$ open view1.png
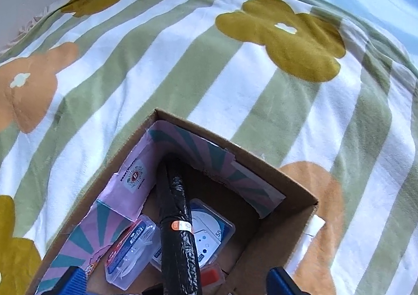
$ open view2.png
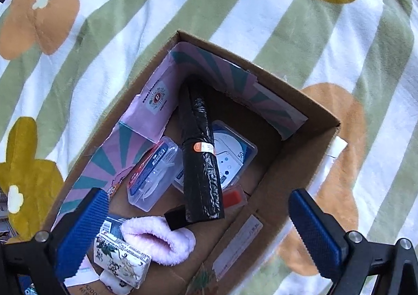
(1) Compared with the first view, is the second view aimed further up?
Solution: no
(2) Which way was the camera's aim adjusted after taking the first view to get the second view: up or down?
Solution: down
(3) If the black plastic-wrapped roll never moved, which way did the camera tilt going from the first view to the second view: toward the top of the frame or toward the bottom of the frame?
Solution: toward the bottom of the frame
